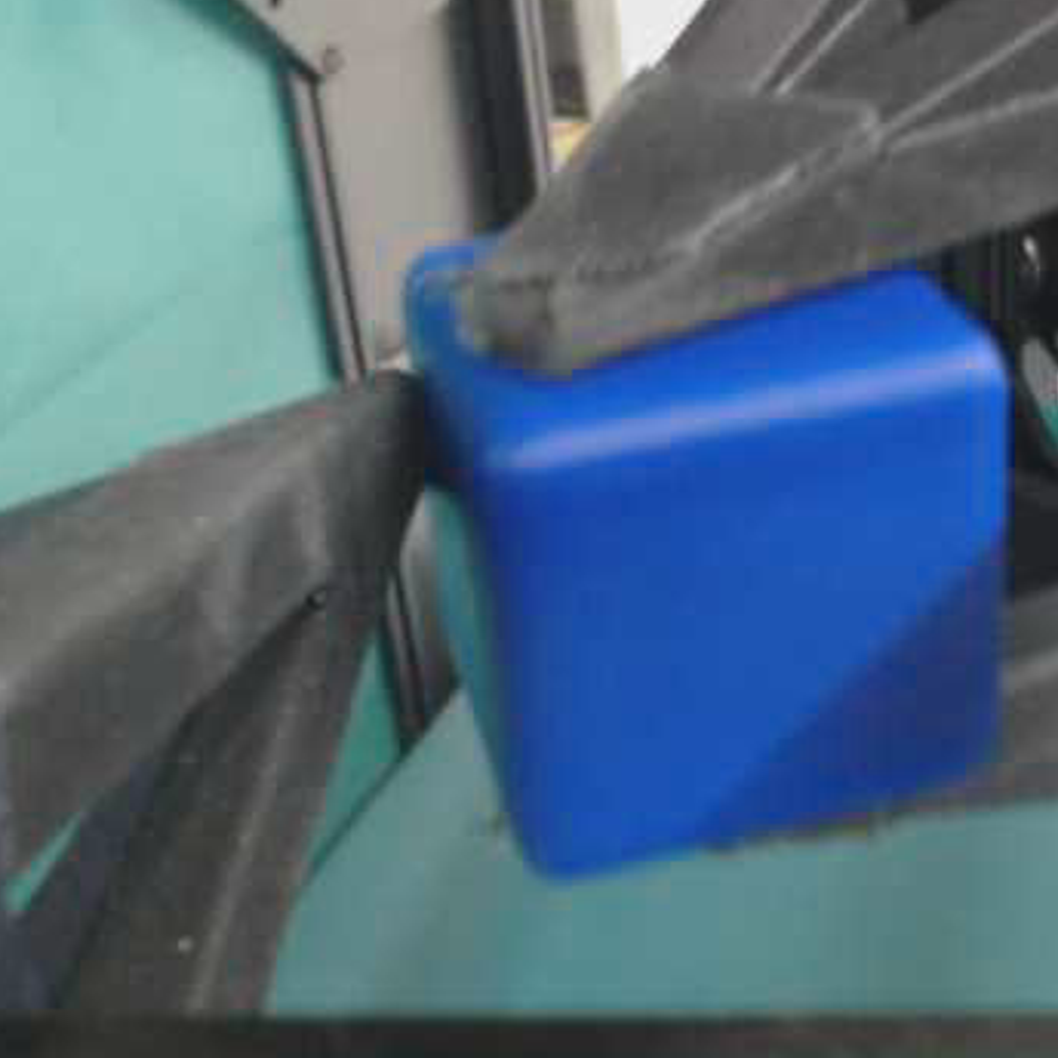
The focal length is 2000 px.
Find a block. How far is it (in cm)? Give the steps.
Location: (730, 598)
Edge pixels: (472, 568), (1007, 486)
Size in pixels = √((1007 - 472)² + (568 - 486)²) = 541 px
Physical size ≈ 4.1 cm
Distance = focal length · physical size / size in pixels = 2000 · 4.1 / 541 = 15.2 cm
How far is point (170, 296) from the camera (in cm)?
57.5
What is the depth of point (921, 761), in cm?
16.0
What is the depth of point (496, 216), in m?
0.76
